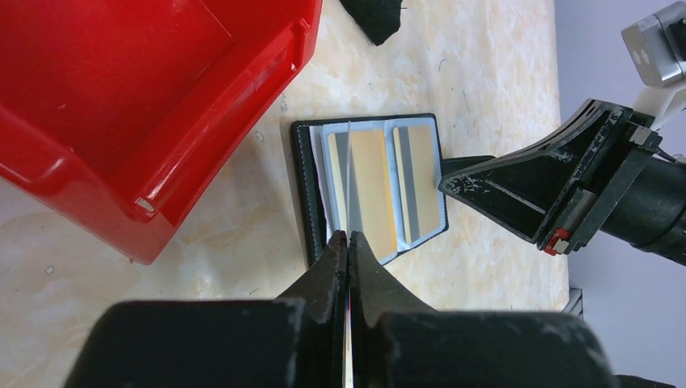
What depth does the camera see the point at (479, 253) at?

Depth: 37.2 centimetres.

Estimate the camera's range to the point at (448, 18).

33.2 centimetres, roughly.

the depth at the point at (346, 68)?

About 23.2 centimetres.

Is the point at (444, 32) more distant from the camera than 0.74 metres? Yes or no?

no

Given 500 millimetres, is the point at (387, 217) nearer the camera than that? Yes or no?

yes

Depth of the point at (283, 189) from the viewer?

Its depth is about 19.4 centimetres.

